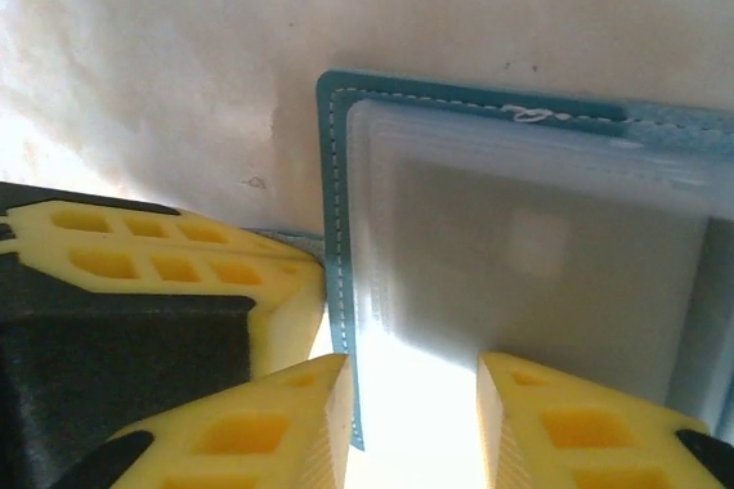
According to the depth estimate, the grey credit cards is 0.087 meters from the camera.
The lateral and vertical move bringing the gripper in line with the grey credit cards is 0.024 meters to the right and 0.024 meters up.
